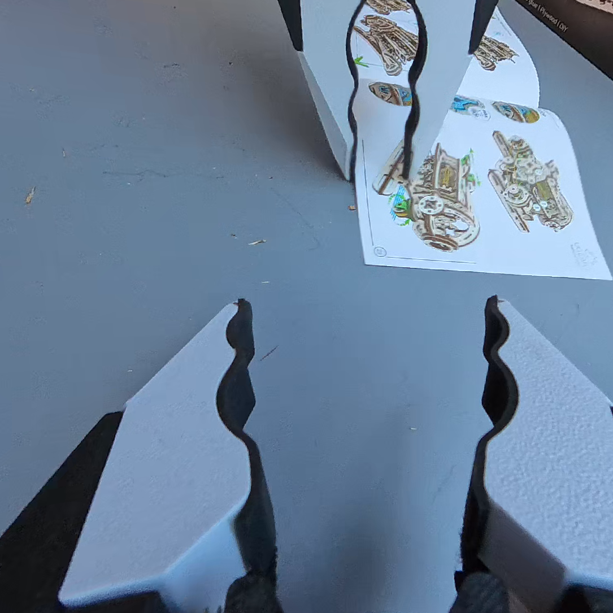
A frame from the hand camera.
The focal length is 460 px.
Pixel <524, 509> or pixel <364, 105>: which one is nearer the camera?
=> pixel <524, 509>
What's the distance from my viewpoint to pixel <121, 426> (meters)?
=> 0.091
Depth estimate for pixel <137, 56>, please. Give it in meters.
=> 0.280
Is pixel <426, 133> further back in the scene than pixel <243, 520>? Reply YES or NO.
=> YES.
Can you tell how far pixel <40, 499> is from the camera (meters)?
=> 0.078
